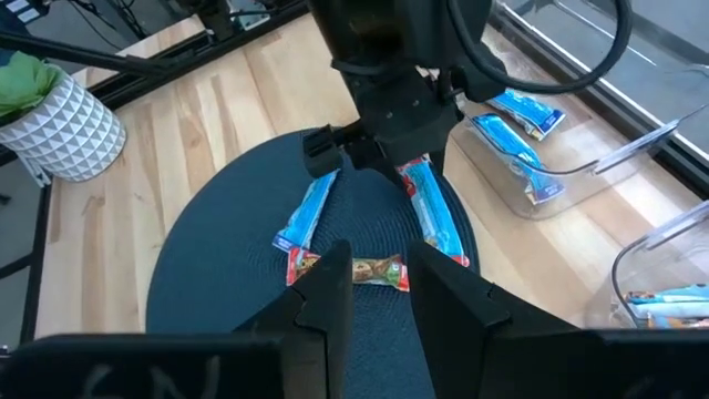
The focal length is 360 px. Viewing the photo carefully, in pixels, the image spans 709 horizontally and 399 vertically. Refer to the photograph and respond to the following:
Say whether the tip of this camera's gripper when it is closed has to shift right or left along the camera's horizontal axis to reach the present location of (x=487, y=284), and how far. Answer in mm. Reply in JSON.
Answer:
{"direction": "right", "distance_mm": 18}

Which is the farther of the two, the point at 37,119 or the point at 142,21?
the point at 142,21

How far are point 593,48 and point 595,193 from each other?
207 mm

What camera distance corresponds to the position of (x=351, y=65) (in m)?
0.269

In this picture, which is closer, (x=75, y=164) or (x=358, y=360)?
(x=358, y=360)

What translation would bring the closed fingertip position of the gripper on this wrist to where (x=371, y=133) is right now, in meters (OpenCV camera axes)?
(0.003, -0.065, 0.159)

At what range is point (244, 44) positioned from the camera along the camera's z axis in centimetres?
65.0

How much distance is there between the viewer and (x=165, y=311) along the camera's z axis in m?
0.411

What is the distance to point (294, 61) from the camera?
0.590 meters

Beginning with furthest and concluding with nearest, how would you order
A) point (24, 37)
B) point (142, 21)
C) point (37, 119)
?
point (142, 21), point (24, 37), point (37, 119)

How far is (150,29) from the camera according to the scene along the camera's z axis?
1.630 meters

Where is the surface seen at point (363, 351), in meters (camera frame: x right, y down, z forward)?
(0.010, 0.146, 0.337)

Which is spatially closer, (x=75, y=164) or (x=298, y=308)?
(x=298, y=308)

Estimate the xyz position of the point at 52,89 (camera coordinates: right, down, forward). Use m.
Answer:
(-0.404, -0.144, 0.480)

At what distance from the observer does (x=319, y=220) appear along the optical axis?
1.384ft

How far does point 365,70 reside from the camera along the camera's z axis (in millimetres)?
268

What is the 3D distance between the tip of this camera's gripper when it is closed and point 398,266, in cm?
25.2

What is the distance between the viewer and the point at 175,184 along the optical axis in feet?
1.687

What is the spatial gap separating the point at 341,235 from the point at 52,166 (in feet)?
1.507

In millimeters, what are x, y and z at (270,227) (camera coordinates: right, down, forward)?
(-98, 38, 433)

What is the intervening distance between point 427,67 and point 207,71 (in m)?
0.538

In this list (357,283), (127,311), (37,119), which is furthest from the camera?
(37,119)

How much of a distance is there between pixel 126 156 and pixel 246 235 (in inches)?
11.50

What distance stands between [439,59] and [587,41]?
36.5 centimetres

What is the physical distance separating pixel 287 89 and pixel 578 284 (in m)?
0.457

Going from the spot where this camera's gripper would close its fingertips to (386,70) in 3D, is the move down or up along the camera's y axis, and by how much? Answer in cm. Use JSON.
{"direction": "up", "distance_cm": 11.2}

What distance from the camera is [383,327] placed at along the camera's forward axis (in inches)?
13.53
